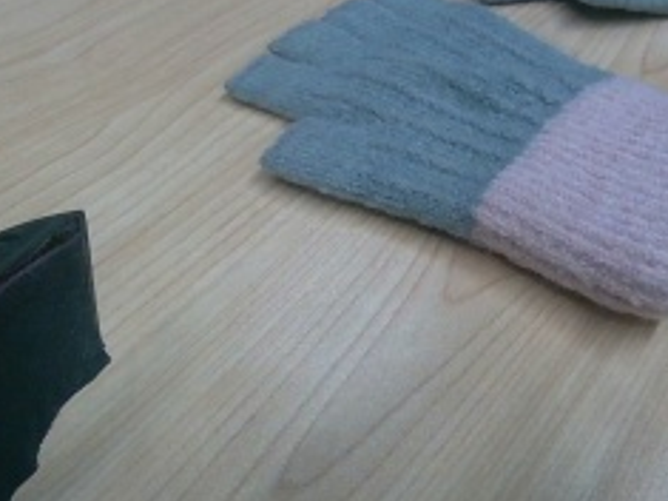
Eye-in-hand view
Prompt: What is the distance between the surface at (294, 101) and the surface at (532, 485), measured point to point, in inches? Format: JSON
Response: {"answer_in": 5.3}

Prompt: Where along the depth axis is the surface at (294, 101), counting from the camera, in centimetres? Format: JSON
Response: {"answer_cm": 20.3}

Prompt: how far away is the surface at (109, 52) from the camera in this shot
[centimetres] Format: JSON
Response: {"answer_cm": 24.2}

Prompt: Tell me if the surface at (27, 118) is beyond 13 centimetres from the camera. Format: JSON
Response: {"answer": true}

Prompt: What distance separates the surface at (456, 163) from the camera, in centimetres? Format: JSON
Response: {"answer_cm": 16.9}

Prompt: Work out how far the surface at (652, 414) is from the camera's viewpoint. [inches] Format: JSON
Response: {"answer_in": 5.1}

